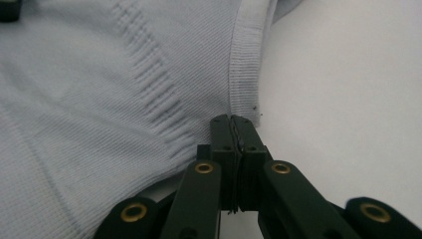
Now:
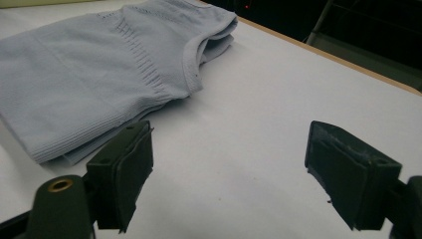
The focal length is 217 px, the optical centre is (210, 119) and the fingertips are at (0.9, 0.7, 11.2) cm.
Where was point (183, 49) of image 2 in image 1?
[233, 29]
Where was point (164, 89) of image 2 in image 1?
[189, 135]
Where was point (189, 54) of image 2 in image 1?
[245, 44]
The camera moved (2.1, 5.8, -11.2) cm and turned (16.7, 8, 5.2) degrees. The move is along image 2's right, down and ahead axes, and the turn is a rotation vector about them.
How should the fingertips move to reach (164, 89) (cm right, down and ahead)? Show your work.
Match in image 1: (189, 135)
Lens distortion: small
With the camera's turn undone = (189, 135) rotated by (-16.7, -8, -5.2) degrees = (160, 207)
Disparity in y = 207 - 89 = 118 px
Pixels from centre = 207 - 119 = 88 px
Depth = (focal length * move down - pixels from centre * move ahead) / disparity = (217 * 5.8 - 88 * (-11.2)) / 118 = (1258.6 - (-985.6)) / 118 = 2244.2 / 118 = 19.0 cm
Right of the camera = (x - centre x) * depth / focal length = (164 - 210) * 19.0 / 217 = -4.0 cm
Down from the camera = (y - centre y) * depth / focal length = (89 - 119) * 19.0 / 217 = -2.6 cm
From the fingertips = (right, down, depth) - fingertips = (-4.0, -2.6, 19.0) - (0.9, 0.7, 11.2) = (-4.9, -3.3, 7.8) cm
Would the fingertips close on that exact spot? no
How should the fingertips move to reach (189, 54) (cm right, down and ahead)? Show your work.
Match in image 1: (245, 44)
Lens distortion: small
With the camera's turn undone = (245, 44) rotated by (-16.7, -8, -5.2) degrees = (209, 109)
Disparity in y = 109 - 54 = 55 px
Pixels from centre = 109 - 119 = -10 px
Depth = (focal length * move down - pixels from centre * move ahead) / disparity = (217 * 5.8 - (-10) * (-11.2)) / 55 = (1258.6 - 112) / 55 = 1146.6 / 55 = 20.8 cm
Right of the camera = (x - centre x) * depth / focal length = (189 - 210) * 20.8 / 217 = -2.0 cm
Down from the camera = (y - centre y) * depth / focal length = (54 - 119) * 20.8 / 217 = -6.2 cm
From the fingertips = (right, down, depth) - fingertips = (-2.0, -6.2, 20.8) - (0.9, 0.7, 11.2) = (-2.9, -6.9, 9.6) cm
Would the fingertips close on that exact spot? no
